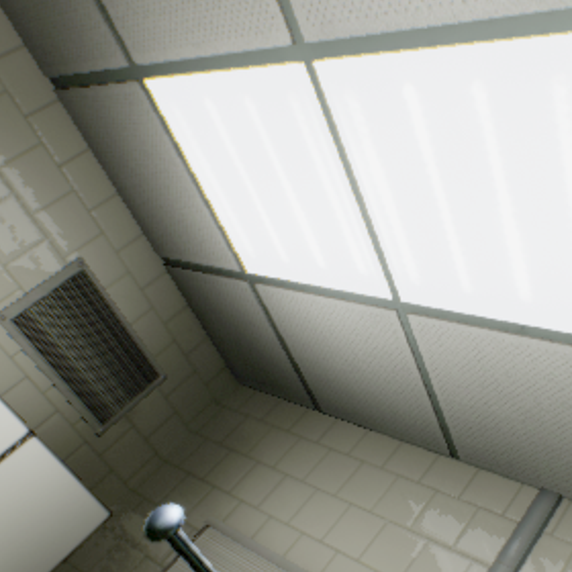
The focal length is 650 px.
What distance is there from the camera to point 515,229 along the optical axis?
1987mm

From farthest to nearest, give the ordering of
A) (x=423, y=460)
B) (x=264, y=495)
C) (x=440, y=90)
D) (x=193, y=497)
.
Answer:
1. (x=193, y=497)
2. (x=264, y=495)
3. (x=423, y=460)
4. (x=440, y=90)

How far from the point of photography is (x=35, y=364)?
3657 mm

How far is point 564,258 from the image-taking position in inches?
75.2

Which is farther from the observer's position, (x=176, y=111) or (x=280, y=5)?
(x=176, y=111)

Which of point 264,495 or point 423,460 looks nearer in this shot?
point 423,460

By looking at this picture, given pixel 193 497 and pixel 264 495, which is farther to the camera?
pixel 193 497

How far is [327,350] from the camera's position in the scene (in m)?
3.33

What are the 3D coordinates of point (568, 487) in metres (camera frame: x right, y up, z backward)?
(1.22, -0.87, -2.58)

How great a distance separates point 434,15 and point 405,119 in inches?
13.4

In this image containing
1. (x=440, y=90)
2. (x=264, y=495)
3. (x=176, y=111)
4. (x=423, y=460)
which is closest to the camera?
(x=440, y=90)

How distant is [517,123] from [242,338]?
8.10 ft

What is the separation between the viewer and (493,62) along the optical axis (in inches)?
68.2

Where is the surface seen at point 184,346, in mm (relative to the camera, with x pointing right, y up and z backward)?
(-584, -395, -4196)

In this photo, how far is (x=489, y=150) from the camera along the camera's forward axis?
1.90m

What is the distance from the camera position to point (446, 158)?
80.1 inches

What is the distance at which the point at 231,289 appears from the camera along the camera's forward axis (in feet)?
11.9

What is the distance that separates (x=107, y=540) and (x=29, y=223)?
1.72 m

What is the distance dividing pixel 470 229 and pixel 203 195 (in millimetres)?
1499

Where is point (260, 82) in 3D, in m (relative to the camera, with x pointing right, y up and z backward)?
(-0.06, 0.68, -2.46)

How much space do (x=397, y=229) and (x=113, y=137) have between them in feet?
5.52

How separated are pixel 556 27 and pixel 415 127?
0.56 metres

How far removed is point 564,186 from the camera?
1772 millimetres
